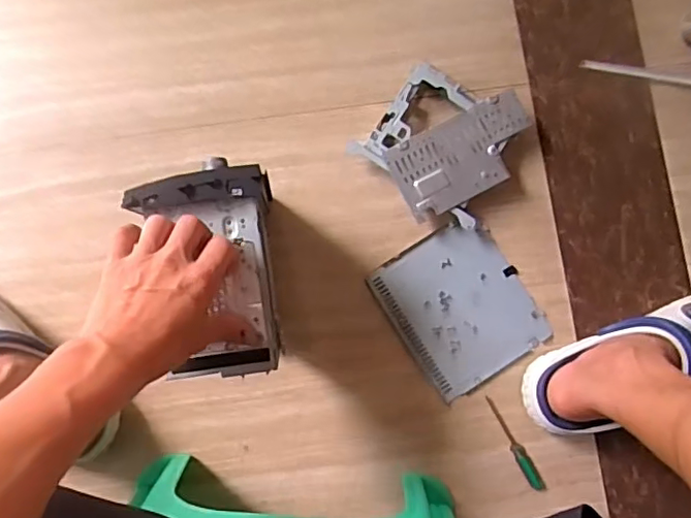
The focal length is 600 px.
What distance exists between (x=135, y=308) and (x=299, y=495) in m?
0.353

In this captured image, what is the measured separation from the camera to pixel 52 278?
2.272 ft

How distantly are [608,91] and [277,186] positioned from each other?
0.402 metres

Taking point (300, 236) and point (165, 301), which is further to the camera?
point (300, 236)

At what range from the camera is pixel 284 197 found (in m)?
0.701

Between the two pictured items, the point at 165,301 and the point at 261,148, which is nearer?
the point at 165,301

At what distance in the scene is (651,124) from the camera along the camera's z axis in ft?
2.235

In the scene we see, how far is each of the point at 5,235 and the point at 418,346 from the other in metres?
0.495

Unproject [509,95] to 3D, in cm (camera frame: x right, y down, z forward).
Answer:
(18.6, -18.5, 67.5)

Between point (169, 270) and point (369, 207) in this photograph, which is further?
point (369, 207)

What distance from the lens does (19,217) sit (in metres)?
0.697

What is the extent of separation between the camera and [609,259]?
68.9 cm

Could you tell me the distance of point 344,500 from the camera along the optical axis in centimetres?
66.8

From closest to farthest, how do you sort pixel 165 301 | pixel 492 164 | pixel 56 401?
1. pixel 56 401
2. pixel 165 301
3. pixel 492 164

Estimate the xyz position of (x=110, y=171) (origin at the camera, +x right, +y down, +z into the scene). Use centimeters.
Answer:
(-27.6, -10.2, 70.0)

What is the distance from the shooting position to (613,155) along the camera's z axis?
0.693m

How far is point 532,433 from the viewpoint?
675 mm

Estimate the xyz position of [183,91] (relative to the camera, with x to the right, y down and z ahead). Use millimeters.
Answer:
(-194, -201, 716)

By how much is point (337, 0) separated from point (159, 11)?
214 mm

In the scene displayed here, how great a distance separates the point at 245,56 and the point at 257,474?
49.0 cm

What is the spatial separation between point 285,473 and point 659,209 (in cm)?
52.2

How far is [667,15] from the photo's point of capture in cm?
69.4

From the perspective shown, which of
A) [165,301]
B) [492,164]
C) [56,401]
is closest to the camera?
[56,401]
